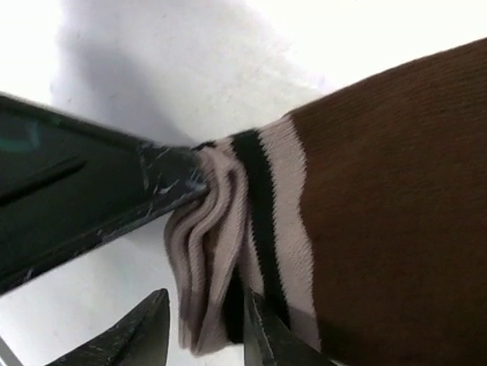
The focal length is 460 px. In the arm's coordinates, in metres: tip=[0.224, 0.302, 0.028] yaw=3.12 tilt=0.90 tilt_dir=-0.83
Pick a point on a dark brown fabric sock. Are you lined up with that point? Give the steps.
Dark brown fabric sock: pixel (423, 185)
Spot straight below the gripper: (211, 300)
Error right in the picture ~ 0.060 m
Error up in the picture ~ 0.042 m
Picture right, in the arm's axes = (cos(yaw), sin(yaw)) = (cos(3.12), sin(3.12)) = (-1.000, 0.022)
Picture up, in the arm's axes = (-sin(yaw), cos(yaw)) = (-0.022, -1.000)
Move = error right * picture right + error up * picture up = 0.060 * (-1.000, 0.022) + 0.042 * (-0.022, -1.000) = (-0.061, -0.041) m
New position = tip + move = (0.224, 0.302) + (-0.061, -0.041) = (0.163, 0.261) m
Length of the move = sqrt((-0.061)**2 + (-0.041)**2) = 0.073 m
Lined up (within 0.02 m)? 0.073 >= 0.02, so no
